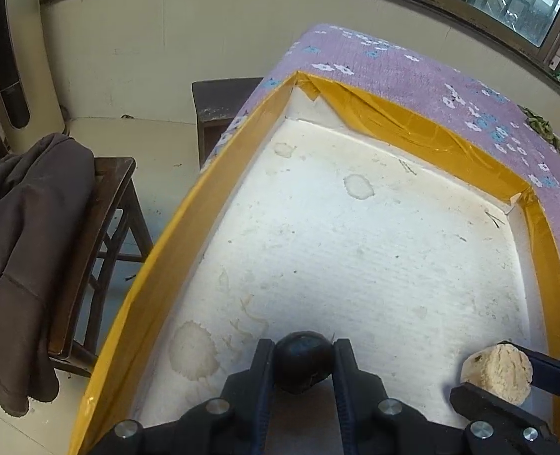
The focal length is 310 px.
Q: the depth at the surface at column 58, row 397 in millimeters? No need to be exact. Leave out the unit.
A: 625
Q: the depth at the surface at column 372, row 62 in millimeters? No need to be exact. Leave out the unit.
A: 390
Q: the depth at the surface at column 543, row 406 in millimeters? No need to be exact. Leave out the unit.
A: 110
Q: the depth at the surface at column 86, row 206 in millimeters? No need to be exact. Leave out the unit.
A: 494
